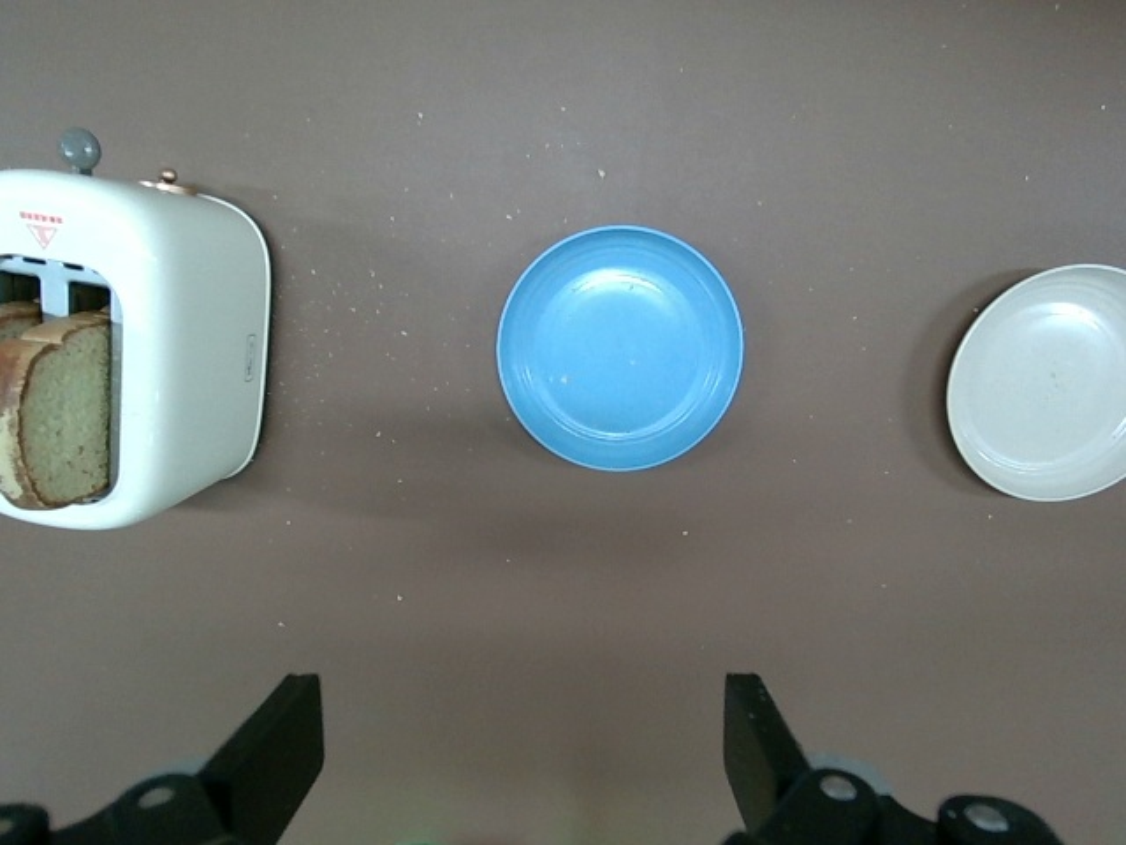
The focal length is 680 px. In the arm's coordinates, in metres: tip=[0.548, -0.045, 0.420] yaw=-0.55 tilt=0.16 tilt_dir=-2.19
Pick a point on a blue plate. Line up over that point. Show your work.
Blue plate: pixel (620, 338)
Where the gripper would land: (562, 380)
Offset right in the picture ≈ 0.050 m
Offset up in the picture ≈ 0.034 m
Picture right, in the arm's axes = (cos(yaw), sin(yaw)) = (cos(-0.55), sin(-0.55)) = (0.853, -0.523)
Picture up, in the arm's axes = (-sin(yaw), cos(yaw)) = (0.523, 0.853)
Move = offset right × picture right + offset up × picture up = 0.050 × (0.853, -0.523) + 0.034 × (0.523, 0.853) = (0.060, 0.003) m
New position = tip + move = (0.548, -0.045) + (0.060, 0.003) = (0.608, -0.042) m
Length of the move = √(0.060² + 0.003²) = 0.060 m
Already lined up (within 0.02 m)? 0.060 ≥ 0.02, so no
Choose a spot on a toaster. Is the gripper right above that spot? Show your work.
Toaster: pixel (162, 254)
Where the gripper would land: (562, 380)
Offset right in the picture ≈ -0.236 m
Offset up in the picture ≈ 0.108 m
Picture right, in the arm's axes = (cos(yaw), sin(yaw)) = (cos(-0.55), sin(-0.55)) = (0.853, -0.523)
Picture up, in the arm's axes = (-sin(yaw), cos(yaw)) = (0.523, 0.853)
Move = offset right × picture right + offset up × picture up = -0.236 × (0.853, -0.523) + 0.108 × (0.523, 0.853) = (-0.145, 0.216) m
New position = tip + move = (0.548, -0.045) + (-0.145, 0.216) = (0.403, 0.171) m
Length of the move = √((-0.145)² + 0.216²) = 0.260 m
Lined up (within 0.02 m)? 0.260 ≥ 0.02, so no
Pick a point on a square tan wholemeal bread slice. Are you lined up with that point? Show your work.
Square tan wholemeal bread slice: pixel (57, 365)
Where the gripper would land: (562, 380)
Offset right in the picture ≈ -0.274 m
Offset up in the picture ≈ 0.049 m
Picture right, in the arm's axes = (cos(yaw), sin(yaw)) = (cos(-0.55), sin(-0.55)) = (0.853, -0.523)
Picture up, in the arm's axes = (-sin(yaw), cos(yaw)) = (0.523, 0.853)
Move = offset right × picture right + offset up × picture up = -0.274 × (0.853, -0.523) + 0.049 × (0.523, 0.853) = (-0.208, 0.185) m
New position = tip + move = (0.548, -0.045) + (-0.208, 0.185) = (0.340, 0.140) m
Length of the move = √((-0.208)² + 0.185²) = 0.278 m
Lined up (within 0.02 m)? 0.278 ≥ 0.02, so no
